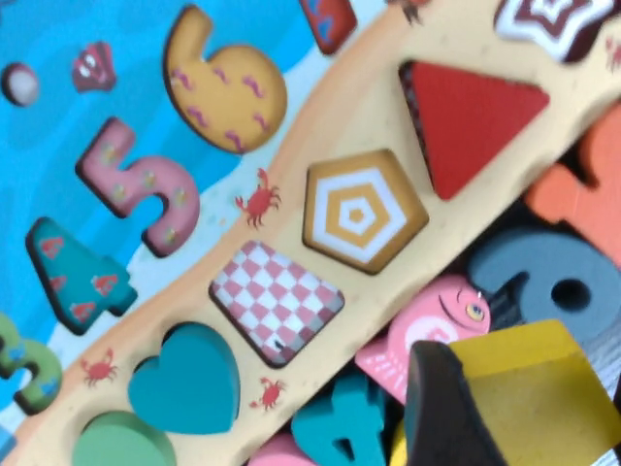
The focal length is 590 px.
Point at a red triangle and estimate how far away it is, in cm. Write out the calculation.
Pixel: (465, 116)
Edges: (412, 62), (499, 150)
Size in the image = sqrt((499 - 412)**2 + (150 - 62)**2) = 124 px
Actual size ~ 3.1 cm
Depth = focal length * actual size / size in the image = 590 * 3.1 / 124 = 14.8 cm
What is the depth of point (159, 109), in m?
0.168
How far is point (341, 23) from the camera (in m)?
0.155
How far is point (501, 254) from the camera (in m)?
0.159
